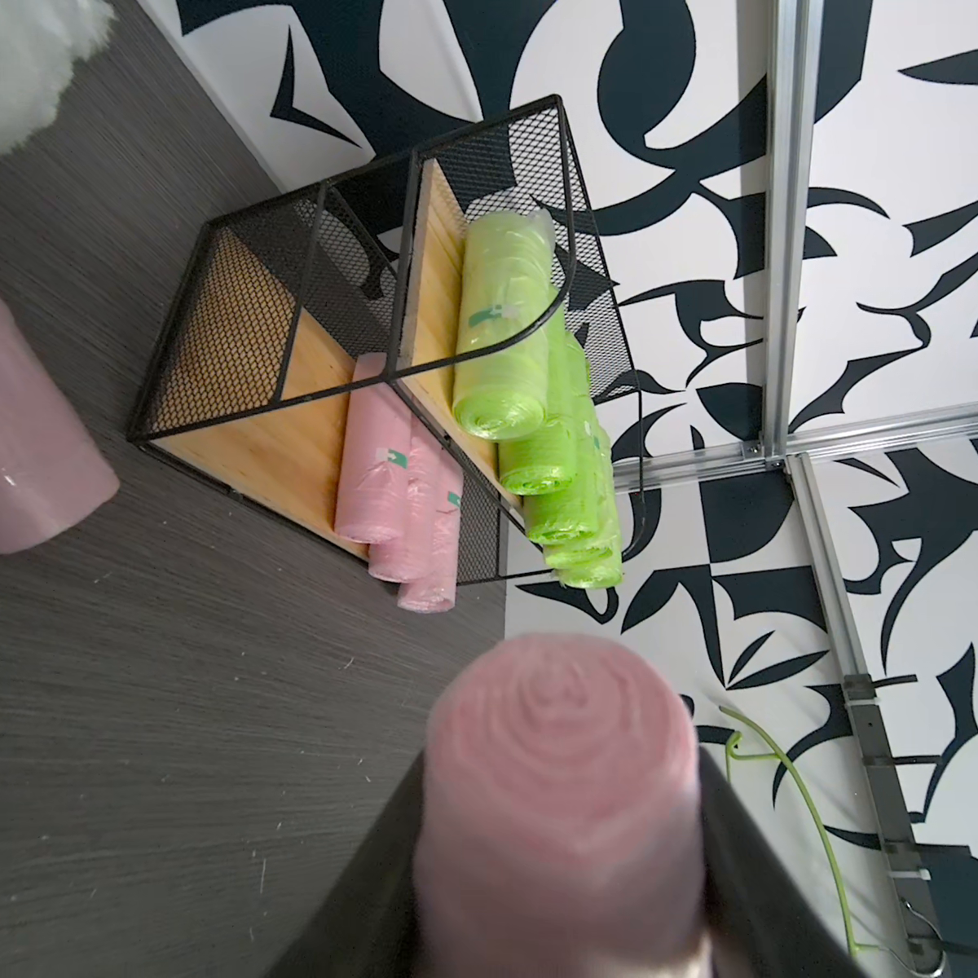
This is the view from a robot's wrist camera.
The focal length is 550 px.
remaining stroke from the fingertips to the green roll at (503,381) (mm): 214
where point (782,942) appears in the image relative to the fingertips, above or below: below
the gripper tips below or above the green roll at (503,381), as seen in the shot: below
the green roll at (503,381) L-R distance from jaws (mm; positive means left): 26
